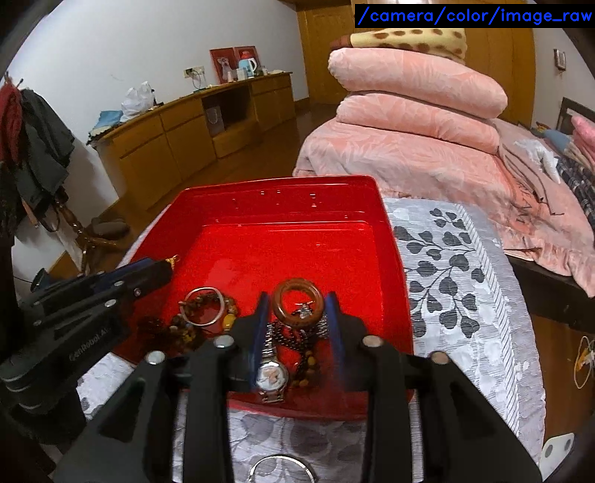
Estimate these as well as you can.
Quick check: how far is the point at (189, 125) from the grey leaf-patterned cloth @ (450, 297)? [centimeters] around 177.7 cm
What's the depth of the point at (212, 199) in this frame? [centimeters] around 28.6 cm
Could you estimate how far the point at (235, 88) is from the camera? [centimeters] around 174.9 cm
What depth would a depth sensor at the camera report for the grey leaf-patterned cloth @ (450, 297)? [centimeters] around 18.9 cm
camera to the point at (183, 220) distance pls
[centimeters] around 27.7 cm
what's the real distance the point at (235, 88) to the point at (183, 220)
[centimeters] around 210.6 cm
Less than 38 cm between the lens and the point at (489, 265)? yep
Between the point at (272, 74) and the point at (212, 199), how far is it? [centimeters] around 236.7 cm
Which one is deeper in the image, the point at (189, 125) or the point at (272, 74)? the point at (272, 74)
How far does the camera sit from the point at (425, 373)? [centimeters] around 6.2 cm
